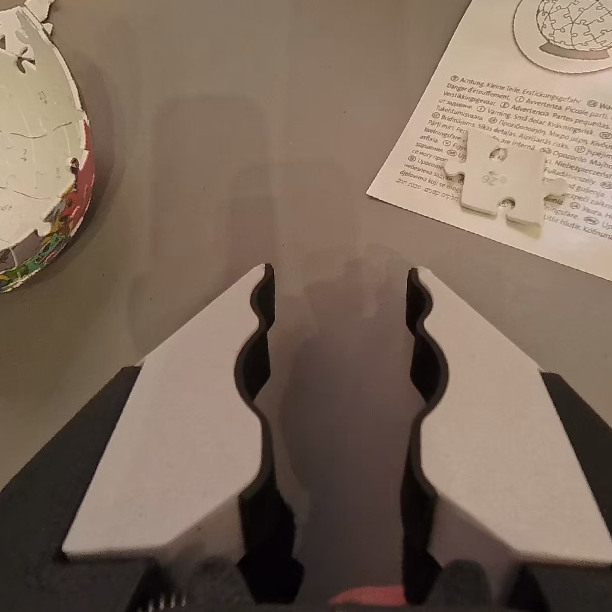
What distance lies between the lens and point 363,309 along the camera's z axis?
0.529ft

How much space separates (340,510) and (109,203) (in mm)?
167

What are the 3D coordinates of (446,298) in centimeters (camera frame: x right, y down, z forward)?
(3.5, -0.2, 11.4)

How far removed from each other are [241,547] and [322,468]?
7.9 cm

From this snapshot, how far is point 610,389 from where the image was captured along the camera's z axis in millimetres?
126

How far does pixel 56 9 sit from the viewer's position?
0.29 m

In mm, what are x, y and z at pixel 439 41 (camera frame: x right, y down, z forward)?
(53, -103, 185)

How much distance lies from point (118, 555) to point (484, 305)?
0.12 m

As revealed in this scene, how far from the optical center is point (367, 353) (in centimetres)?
15.6

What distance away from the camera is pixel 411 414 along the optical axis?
0.14 meters

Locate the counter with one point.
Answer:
(262, 44)

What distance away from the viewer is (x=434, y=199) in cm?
16.4

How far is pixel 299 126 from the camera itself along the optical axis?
0.20 m

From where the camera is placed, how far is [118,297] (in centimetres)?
20.5

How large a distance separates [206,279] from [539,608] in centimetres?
15.8
